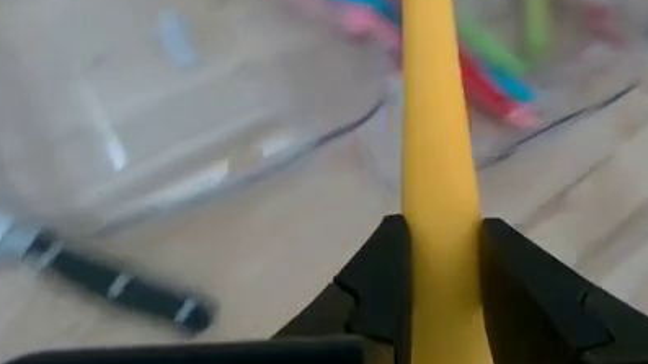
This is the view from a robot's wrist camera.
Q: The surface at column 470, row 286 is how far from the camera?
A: 9.7 cm
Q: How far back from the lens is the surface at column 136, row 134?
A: 32.7 cm
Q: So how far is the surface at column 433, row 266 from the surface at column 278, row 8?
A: 30.8 cm
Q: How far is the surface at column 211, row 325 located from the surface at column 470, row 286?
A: 23.9 cm
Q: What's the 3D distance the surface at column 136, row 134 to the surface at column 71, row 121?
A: 3.5 cm
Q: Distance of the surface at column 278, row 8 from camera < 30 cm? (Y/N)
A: N
